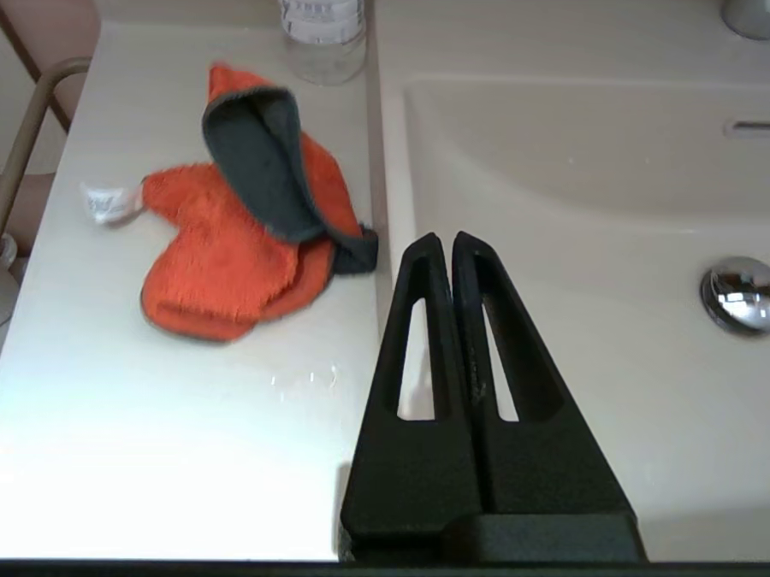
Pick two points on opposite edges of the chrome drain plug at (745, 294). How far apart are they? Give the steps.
Actual span ≈ 6.5 cm
Opposite edges: (727, 258), (765, 334)
Apparent span = √((765 − 727)² + (334 − 258)²) = 85 px
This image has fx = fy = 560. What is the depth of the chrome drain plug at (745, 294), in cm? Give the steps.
Depth = focal length × actual span ÷ apparent span = 560 × 6.5 ÷ 85 = 42.8 cm
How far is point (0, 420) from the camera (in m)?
0.295
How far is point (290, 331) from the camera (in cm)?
33.5
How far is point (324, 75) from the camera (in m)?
0.437
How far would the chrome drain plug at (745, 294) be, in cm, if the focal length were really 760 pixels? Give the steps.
Depth = focal length × actual span ÷ apparent span = 760 × 6.5 ÷ 85 = 58.1 cm
